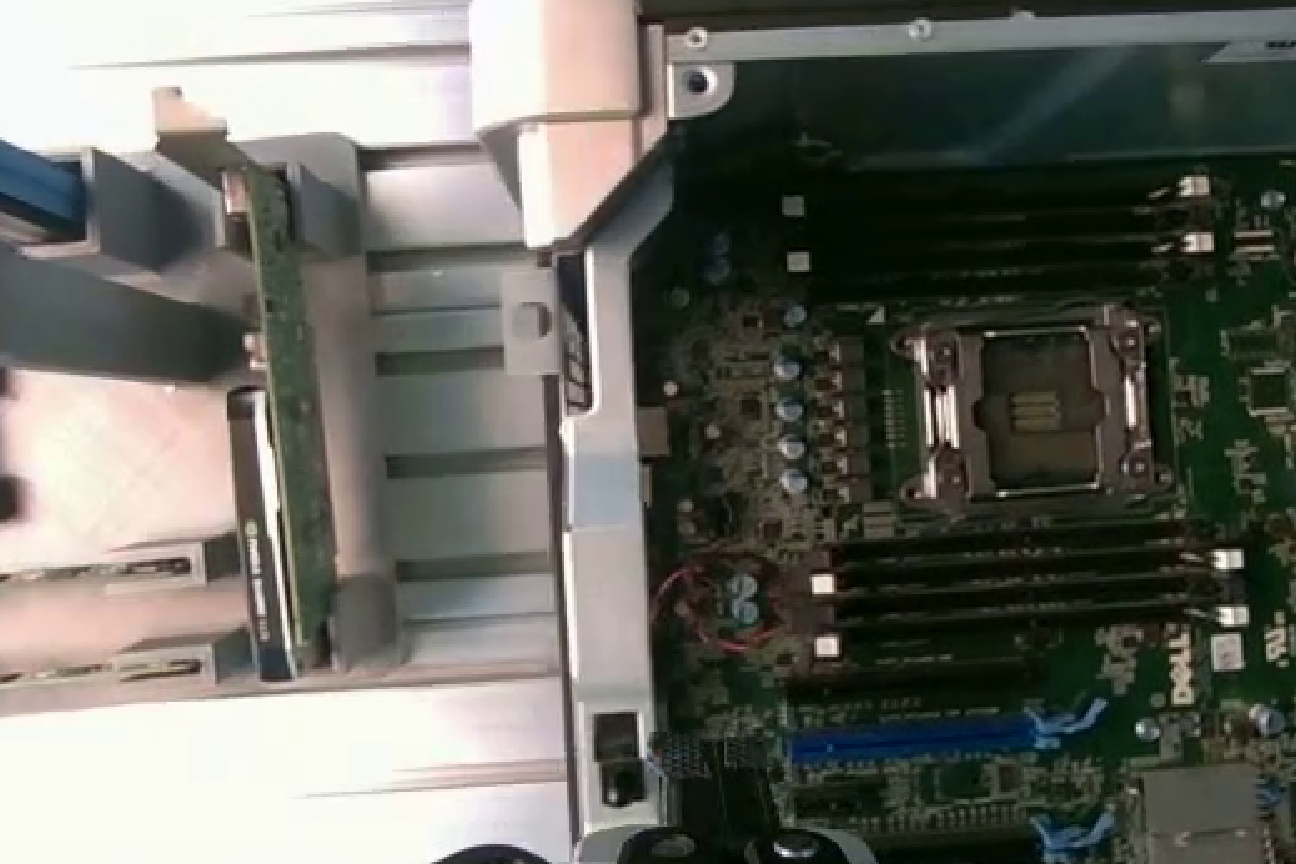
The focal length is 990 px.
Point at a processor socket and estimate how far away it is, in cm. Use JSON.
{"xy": [1035, 400], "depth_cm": 36.5}
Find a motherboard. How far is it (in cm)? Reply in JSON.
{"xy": [980, 430], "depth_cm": 36.2}
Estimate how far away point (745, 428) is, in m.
0.36
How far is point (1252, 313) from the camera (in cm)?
37.1
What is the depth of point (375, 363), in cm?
38.1
